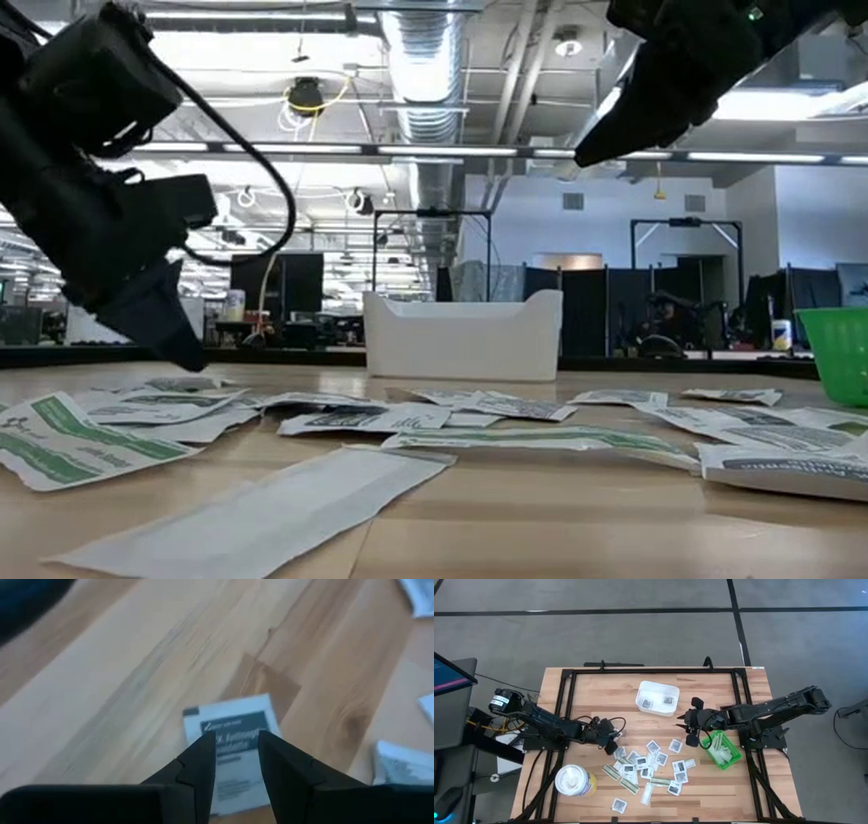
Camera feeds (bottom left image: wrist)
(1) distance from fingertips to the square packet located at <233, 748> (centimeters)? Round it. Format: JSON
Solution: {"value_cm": 1}
